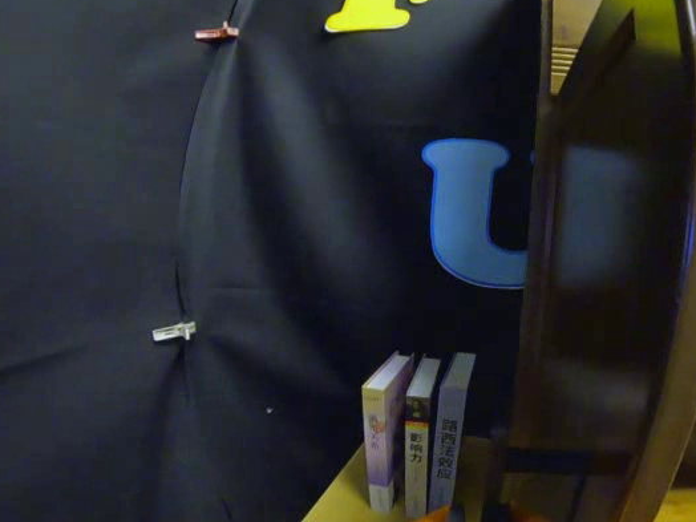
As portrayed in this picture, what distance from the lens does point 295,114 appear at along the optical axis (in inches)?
34.30

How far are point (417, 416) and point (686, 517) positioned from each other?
422 millimetres

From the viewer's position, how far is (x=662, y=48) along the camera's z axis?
0.08 meters

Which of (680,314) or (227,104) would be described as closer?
(680,314)

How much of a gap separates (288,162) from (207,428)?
710mm

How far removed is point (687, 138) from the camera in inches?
2.71

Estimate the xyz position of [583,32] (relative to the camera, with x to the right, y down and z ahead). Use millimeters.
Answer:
(191, -250, 296)

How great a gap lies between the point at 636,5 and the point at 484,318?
2.544 feet

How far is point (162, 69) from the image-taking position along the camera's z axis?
74.2 cm

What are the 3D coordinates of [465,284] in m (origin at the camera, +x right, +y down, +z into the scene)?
(0.231, 0.053, 0.814)

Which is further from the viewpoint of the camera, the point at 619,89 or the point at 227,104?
the point at 227,104

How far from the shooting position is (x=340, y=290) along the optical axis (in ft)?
2.92

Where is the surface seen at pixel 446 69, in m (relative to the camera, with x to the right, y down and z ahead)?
(0.172, -0.452, 0.782)

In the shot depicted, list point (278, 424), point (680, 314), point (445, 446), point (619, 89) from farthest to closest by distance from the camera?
point (278, 424) > point (445, 446) > point (619, 89) > point (680, 314)

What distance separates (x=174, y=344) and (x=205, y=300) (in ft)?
0.42

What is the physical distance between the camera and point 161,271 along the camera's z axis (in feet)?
2.72

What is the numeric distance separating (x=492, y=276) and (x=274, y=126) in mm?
585

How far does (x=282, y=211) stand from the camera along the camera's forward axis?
898 millimetres

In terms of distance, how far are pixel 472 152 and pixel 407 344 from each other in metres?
0.47

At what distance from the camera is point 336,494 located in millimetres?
625

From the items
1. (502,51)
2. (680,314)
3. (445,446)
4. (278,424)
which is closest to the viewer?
(680,314)

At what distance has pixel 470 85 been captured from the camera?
77.0 centimetres
